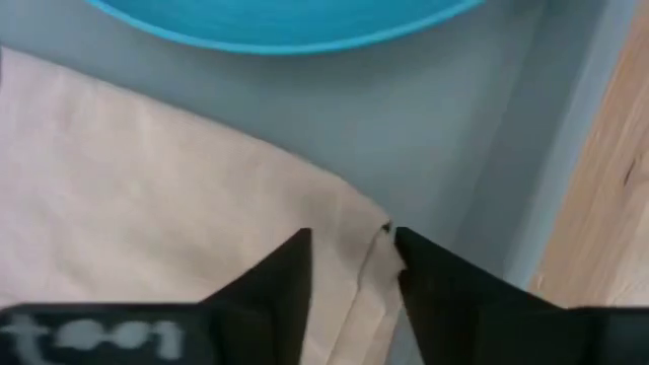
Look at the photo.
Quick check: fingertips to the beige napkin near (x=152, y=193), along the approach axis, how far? Approx. 2.5 cm.
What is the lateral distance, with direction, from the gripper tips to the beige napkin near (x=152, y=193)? Approximately 8.0 cm left.
